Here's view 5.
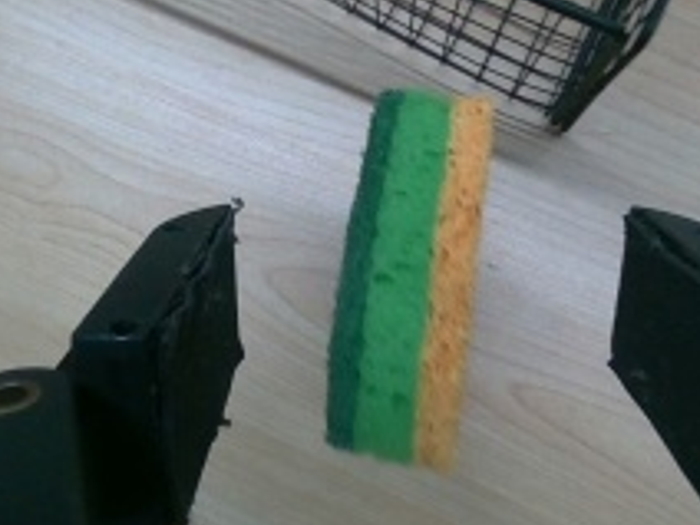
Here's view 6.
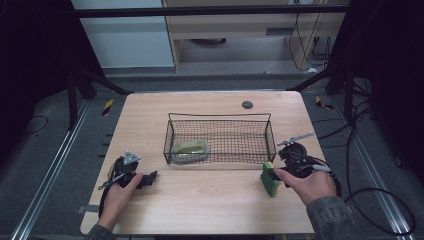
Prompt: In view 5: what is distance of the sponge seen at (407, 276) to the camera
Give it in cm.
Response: 14.2 cm

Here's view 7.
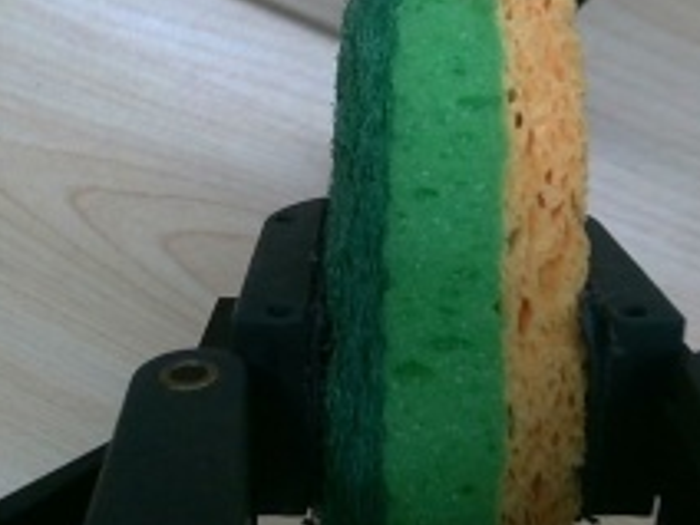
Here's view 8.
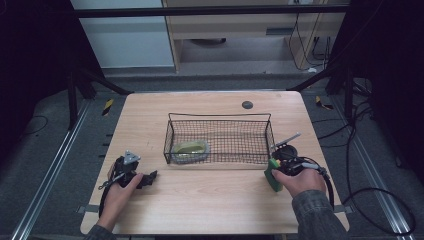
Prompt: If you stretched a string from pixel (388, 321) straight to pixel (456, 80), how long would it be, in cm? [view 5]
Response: 13.5 cm

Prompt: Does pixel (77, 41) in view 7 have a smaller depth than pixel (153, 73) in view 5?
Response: yes

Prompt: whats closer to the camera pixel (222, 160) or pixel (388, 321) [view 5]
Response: pixel (388, 321)

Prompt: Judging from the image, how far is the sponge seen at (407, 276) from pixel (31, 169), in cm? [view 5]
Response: 17.1 cm

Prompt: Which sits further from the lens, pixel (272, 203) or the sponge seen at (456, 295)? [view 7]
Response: pixel (272, 203)

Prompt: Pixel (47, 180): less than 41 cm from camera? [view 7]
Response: yes

